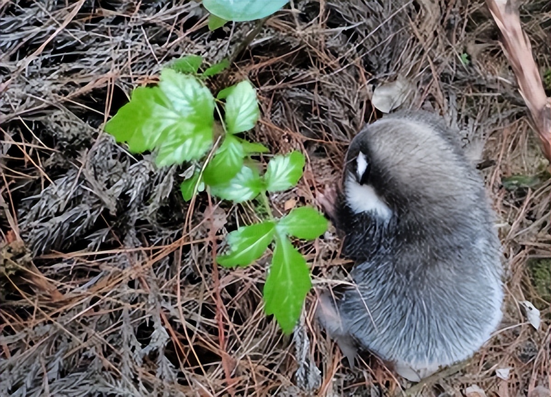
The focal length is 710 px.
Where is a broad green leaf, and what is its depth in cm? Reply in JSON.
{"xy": [168, 119], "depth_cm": 36.5}
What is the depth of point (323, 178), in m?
0.462
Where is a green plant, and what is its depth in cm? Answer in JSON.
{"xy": [226, 172], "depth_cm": 38.7}
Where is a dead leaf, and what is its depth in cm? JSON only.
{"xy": [390, 95], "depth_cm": 46.4}
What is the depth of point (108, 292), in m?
0.422
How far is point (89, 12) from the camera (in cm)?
43.3
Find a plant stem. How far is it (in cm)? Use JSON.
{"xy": [248, 39], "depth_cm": 43.5}
